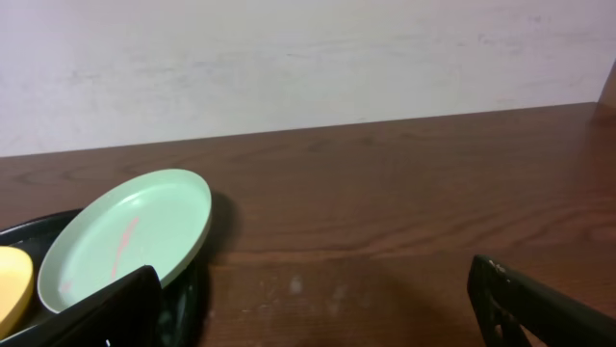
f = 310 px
Please say if the yellow plate @ x=15, y=261 is on the left or right of the tool. Tell me briefly.
Answer:
The yellow plate @ x=15, y=261 lies to the gripper's left.
how far forward must the claw go to be level with the yellow plate @ x=15, y=261
Answer in a sentence.
Answer:
The remaining forward travel before the fingers are even with the yellow plate @ x=15, y=261 is 0.189 meters.
